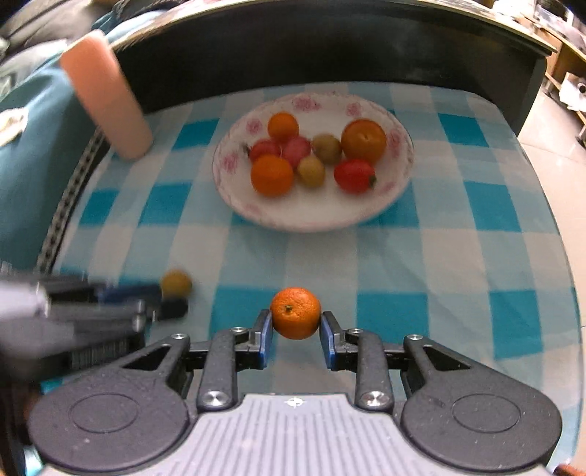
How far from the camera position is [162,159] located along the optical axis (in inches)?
11.80

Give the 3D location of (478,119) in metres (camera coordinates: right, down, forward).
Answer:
(0.236, -0.174, 0.260)

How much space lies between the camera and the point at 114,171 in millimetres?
304

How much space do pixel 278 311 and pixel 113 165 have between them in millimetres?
339

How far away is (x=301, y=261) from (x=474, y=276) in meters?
0.145

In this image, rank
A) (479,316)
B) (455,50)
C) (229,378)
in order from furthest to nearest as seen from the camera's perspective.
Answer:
(455,50) > (479,316) > (229,378)

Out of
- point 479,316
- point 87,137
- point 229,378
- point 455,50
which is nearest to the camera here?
point 229,378

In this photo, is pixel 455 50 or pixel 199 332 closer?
pixel 199 332

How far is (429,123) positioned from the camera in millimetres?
266

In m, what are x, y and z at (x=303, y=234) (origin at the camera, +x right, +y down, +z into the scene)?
(0.007, -0.017, 0.227)

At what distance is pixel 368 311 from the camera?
0.192 m

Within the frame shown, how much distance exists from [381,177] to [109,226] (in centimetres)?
29.5

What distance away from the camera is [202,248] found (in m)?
0.234

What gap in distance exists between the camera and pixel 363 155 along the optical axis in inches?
8.52

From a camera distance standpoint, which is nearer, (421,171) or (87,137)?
(421,171)

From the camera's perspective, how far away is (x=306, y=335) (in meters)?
0.137

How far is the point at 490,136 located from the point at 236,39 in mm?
334

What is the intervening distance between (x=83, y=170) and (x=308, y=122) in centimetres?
31.3

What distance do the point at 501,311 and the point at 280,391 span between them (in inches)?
7.25

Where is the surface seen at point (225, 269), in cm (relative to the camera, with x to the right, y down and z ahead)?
(-5.8, 1.2, 22.2)

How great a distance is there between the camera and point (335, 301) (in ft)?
0.651

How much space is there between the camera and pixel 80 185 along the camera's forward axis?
0.284 metres
